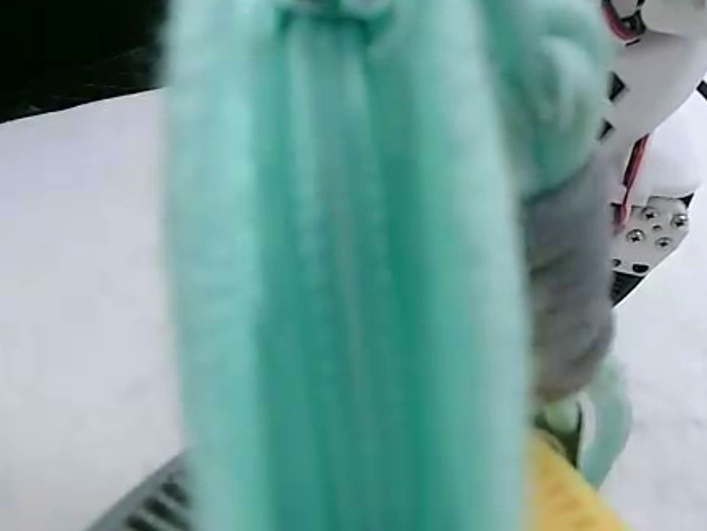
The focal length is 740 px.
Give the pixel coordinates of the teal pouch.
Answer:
(338, 337)

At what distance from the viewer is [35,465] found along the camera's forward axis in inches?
11.18

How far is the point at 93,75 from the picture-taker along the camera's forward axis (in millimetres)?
699

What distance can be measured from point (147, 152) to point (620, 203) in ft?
0.94

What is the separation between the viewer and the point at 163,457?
28.6cm

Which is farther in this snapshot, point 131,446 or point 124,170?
point 124,170

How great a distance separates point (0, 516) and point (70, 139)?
0.25m

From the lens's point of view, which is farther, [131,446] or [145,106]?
[145,106]

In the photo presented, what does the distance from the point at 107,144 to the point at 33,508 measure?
0.799 ft

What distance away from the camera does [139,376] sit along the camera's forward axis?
0.32 m

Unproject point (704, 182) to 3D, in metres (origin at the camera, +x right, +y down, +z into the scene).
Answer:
(0.194, -0.046, 0.418)

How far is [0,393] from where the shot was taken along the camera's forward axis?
12.23 inches

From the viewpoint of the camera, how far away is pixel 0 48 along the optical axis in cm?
64.7

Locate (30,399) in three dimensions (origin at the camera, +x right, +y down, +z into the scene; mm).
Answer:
(-135, 56, 308)

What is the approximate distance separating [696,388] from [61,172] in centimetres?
34.7

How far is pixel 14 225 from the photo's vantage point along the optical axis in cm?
39.3

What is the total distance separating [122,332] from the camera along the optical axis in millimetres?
336
